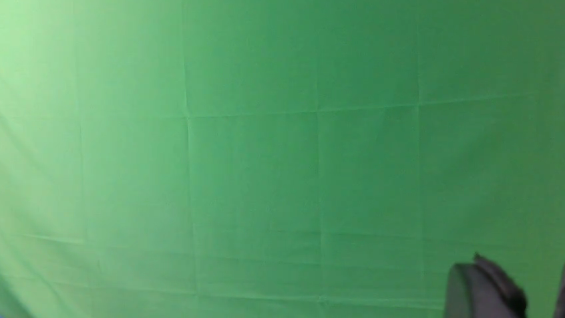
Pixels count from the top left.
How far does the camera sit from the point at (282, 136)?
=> Roughly 0.819 meters.
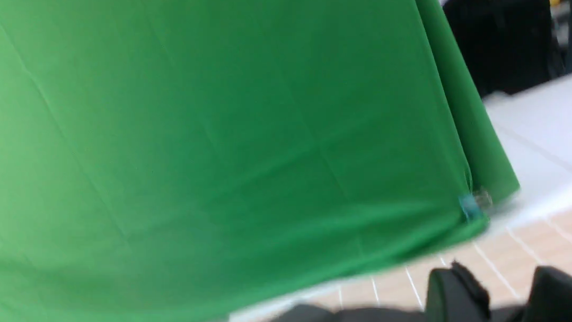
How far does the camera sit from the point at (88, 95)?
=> Roughly 0.642 meters.
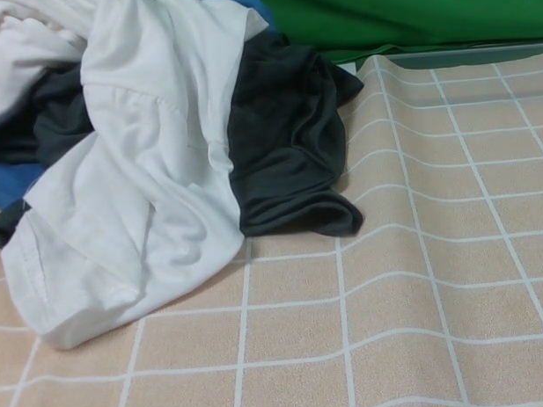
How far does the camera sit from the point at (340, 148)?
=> Roughly 0.508 meters.
